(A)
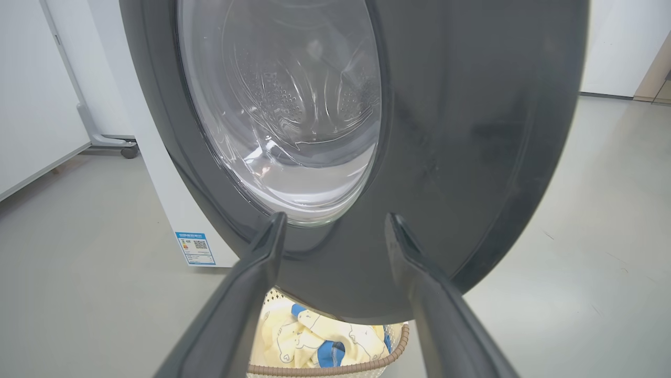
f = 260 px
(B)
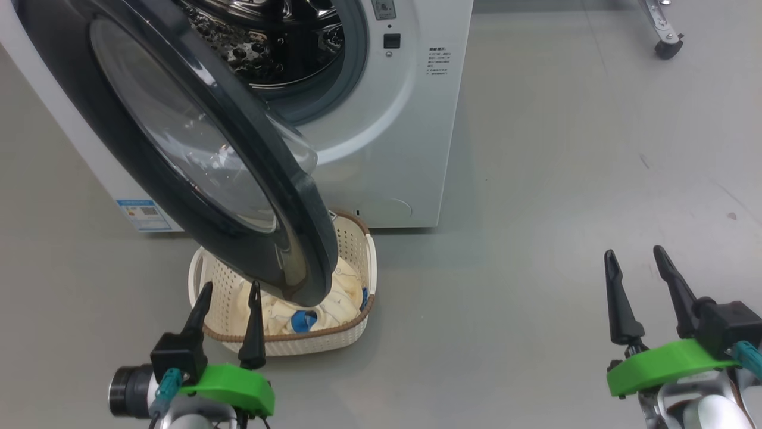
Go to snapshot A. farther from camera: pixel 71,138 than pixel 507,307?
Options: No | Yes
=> Yes
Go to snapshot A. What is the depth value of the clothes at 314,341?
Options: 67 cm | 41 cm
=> 41 cm
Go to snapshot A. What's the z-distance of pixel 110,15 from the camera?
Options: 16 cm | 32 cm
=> 32 cm
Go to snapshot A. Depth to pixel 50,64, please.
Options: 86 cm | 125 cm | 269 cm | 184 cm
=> 86 cm
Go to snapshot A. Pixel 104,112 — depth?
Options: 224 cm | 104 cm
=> 104 cm
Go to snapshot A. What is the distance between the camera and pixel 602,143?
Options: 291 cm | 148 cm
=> 148 cm
